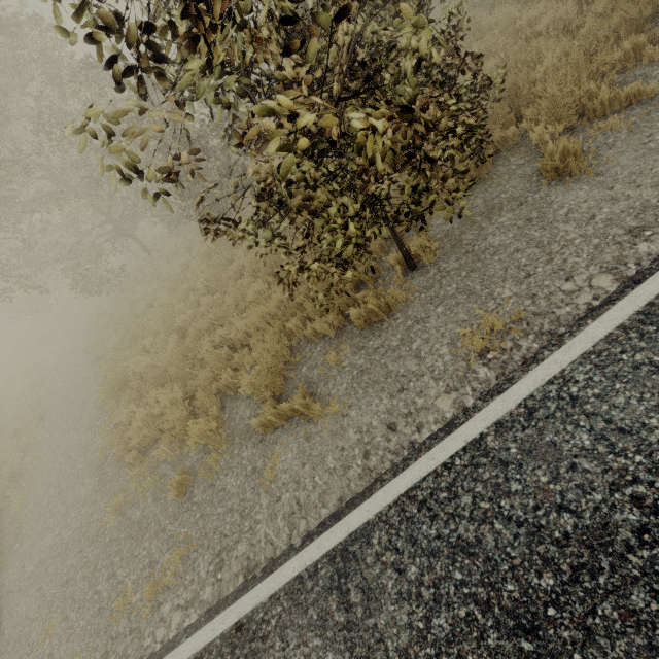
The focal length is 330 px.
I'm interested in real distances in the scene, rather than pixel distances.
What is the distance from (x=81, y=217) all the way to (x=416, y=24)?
21.1 metres

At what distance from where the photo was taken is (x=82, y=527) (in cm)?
618

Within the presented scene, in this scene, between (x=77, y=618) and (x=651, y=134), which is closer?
(x=651, y=134)

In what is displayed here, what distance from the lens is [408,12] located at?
1.66 meters

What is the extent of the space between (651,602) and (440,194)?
5.85 metres

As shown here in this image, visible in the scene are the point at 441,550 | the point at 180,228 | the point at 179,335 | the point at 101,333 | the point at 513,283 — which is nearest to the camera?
the point at 441,550

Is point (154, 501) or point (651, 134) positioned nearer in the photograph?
point (651, 134)

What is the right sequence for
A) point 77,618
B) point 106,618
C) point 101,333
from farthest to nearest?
point 101,333 → point 77,618 → point 106,618

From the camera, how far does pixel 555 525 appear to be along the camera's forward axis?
2.29 m

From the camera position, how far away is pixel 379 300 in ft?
16.7

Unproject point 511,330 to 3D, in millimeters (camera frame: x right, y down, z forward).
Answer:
(1977, 6, 3584)

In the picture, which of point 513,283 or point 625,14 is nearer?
point 513,283

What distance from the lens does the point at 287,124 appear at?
1506mm

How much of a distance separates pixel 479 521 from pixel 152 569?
4.46 m

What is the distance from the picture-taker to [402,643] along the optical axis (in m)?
2.39

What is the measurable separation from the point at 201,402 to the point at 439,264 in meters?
4.55

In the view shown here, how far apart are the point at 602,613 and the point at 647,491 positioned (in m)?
0.79

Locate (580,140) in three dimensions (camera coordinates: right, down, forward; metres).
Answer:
(3.29, -2.48, 4.32)

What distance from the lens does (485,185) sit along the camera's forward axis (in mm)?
5352

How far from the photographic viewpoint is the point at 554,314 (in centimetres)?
339

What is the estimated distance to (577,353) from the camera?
292cm

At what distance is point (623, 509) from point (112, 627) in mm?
5899

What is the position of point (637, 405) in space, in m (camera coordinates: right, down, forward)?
(2.28, 0.56, 2.44)
